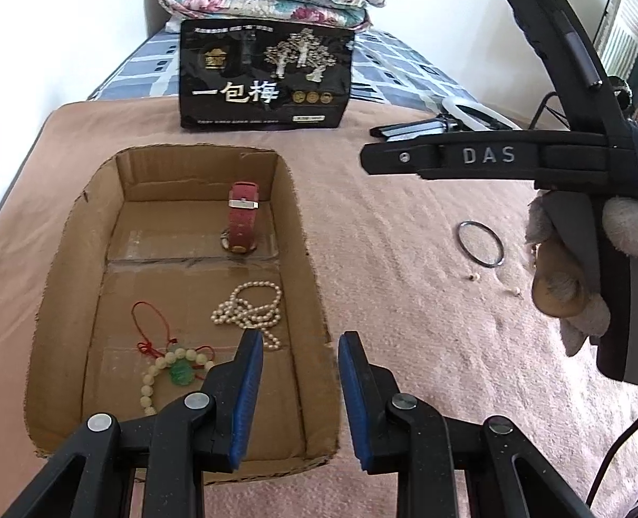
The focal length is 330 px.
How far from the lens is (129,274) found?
23.8cm

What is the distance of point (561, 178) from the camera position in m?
0.097

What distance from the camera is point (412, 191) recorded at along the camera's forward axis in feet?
1.295

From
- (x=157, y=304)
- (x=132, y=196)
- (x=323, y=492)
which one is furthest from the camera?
(x=132, y=196)

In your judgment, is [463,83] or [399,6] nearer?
[399,6]

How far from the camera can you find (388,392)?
0.083 metres

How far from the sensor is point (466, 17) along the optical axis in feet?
4.185

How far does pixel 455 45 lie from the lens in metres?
1.420

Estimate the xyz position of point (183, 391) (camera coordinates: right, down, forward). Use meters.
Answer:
(-0.089, 0.089, 0.191)

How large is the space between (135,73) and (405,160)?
69.8 centimetres

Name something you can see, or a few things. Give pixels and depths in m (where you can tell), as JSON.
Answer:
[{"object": "black snack bag", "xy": [265, 75], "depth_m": 0.372}, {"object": "pearl necklace", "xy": [250, 311]}, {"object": "open cardboard box", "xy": [50, 288], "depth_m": 0.156}, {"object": "red watch", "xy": [243, 216], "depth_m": 0.232}, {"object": "dark bangle", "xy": [481, 245]}]

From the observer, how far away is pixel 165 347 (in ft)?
0.687

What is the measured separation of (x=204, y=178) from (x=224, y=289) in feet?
0.383

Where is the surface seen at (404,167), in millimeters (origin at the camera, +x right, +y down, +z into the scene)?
(45, -48, 162)

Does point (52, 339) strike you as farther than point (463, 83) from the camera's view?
No

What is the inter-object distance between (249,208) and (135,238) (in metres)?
0.119

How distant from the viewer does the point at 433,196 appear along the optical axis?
1.309 ft

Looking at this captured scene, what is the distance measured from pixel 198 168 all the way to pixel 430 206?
271mm
